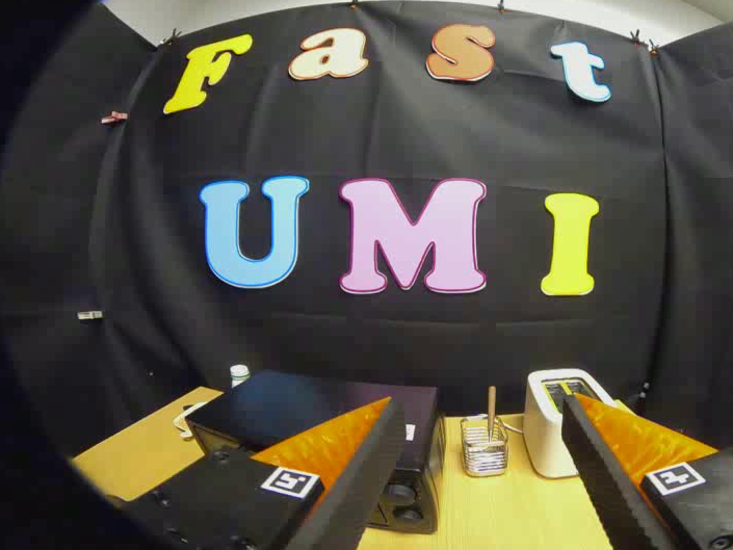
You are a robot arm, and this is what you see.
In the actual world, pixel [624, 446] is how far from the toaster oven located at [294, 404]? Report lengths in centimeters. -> The distance separating pixel [624, 446] and the toaster oven located at [294, 404] is roughly 46.8cm.
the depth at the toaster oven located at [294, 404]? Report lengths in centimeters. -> The distance between the lens and the toaster oven located at [294, 404] is 47.1cm.
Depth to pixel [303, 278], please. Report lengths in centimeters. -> Looking through the camera, pixel [303, 278] is about 88.4cm away.
